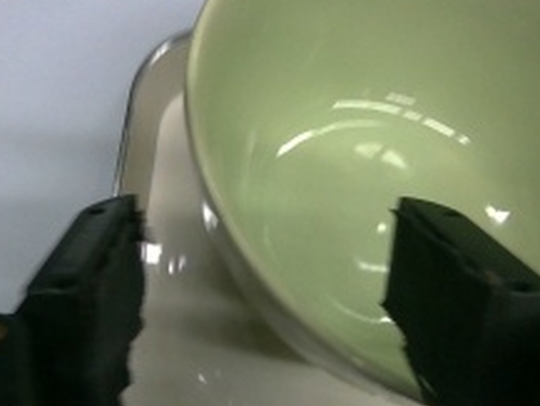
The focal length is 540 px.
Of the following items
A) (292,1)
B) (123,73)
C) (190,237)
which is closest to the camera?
(292,1)

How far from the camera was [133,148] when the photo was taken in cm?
15.1

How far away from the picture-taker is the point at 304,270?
0.16 metres

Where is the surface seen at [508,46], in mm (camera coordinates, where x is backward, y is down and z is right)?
(-156, -43, 65)

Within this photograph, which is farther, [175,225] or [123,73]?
[123,73]

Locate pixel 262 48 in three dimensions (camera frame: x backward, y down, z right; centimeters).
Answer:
(-13.8, -3.9, -0.2)

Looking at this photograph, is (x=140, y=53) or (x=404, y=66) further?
(x=140, y=53)

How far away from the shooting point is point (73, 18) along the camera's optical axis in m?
0.18

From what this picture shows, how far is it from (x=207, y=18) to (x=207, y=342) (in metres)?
0.08

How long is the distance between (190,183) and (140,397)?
0.210 ft

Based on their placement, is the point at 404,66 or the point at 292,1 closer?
the point at 292,1

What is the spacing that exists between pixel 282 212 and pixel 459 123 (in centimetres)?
6.1

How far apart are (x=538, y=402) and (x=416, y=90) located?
0.11m

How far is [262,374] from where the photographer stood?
0.473 feet

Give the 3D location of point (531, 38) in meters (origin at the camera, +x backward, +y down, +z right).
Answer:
(-0.153, -0.044, 0.069)

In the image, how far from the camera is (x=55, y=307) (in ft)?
0.23

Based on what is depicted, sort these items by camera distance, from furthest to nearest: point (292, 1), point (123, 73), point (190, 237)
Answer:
point (123, 73) > point (190, 237) > point (292, 1)

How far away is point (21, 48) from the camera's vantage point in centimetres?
17.5

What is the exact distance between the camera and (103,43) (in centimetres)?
18.3

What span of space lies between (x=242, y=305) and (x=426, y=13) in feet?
0.31

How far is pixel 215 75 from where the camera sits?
11.7 centimetres

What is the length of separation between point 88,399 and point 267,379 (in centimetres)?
7.7

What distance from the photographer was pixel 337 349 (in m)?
0.09
